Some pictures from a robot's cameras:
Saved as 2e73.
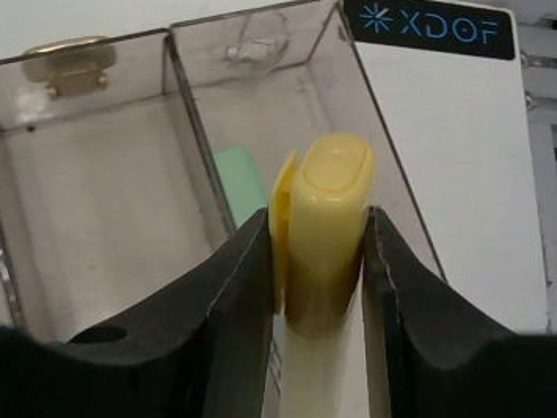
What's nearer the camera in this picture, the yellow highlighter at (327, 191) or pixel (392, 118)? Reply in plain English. It's the yellow highlighter at (327, 191).
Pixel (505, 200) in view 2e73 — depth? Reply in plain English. Roughly 13 inches from the viewpoint.
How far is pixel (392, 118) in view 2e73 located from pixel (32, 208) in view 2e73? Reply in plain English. Around 7 inches.
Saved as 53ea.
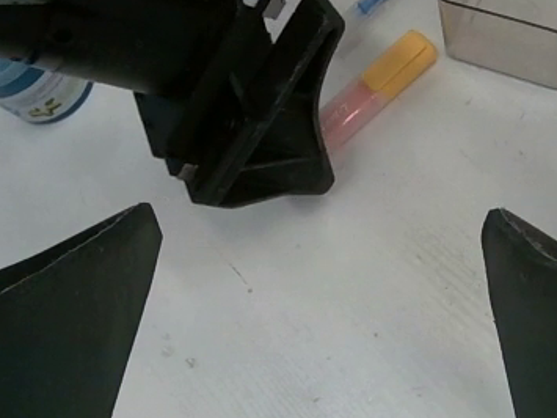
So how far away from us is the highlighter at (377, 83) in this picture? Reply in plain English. That's 13 inches.
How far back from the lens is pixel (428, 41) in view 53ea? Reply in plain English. It's roughly 13 inches from the lens.
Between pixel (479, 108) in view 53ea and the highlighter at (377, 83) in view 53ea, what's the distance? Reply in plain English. Estimated: 2 inches.
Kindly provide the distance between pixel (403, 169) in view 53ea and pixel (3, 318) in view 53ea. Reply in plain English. Somewhere around 11 inches.
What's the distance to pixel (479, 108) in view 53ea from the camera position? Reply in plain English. Close to 13 inches.
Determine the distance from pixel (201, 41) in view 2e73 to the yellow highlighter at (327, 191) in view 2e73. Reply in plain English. Straight line: 7 inches.
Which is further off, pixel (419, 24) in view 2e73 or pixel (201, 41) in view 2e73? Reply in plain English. Pixel (419, 24) in view 2e73 sits farther back.
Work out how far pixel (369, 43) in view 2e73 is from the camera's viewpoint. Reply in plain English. 14 inches from the camera.
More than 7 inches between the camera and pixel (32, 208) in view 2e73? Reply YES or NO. YES
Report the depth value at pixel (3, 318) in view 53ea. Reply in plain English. I'd say 4 inches.
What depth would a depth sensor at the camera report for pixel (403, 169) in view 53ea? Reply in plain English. 13 inches, roughly.
